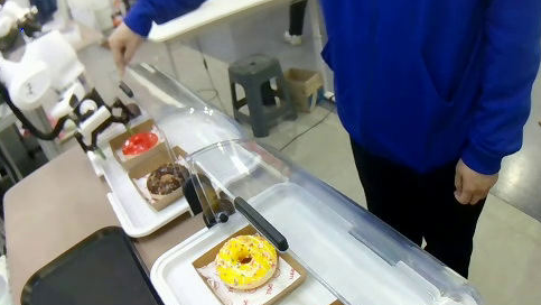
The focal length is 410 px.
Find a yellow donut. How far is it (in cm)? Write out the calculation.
Location: (246, 260)
Endpoints: (215, 262), (277, 262)
Size in the image = 277 - 215 = 62 px
Physical size: about 9.5 cm
Distance = focal length * physical size / size in the image = 410 * 9.5 / 62 = 62.8 cm
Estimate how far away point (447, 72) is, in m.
0.593
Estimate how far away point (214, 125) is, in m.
0.682
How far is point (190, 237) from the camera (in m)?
0.659
